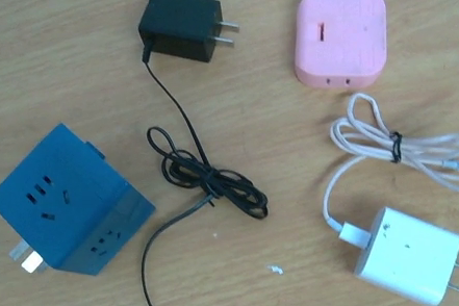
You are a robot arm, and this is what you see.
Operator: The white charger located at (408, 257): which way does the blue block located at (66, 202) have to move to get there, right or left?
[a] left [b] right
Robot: b
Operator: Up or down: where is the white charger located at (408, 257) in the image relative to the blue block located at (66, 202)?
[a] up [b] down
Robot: b
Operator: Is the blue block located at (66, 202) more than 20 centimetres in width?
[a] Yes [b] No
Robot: b
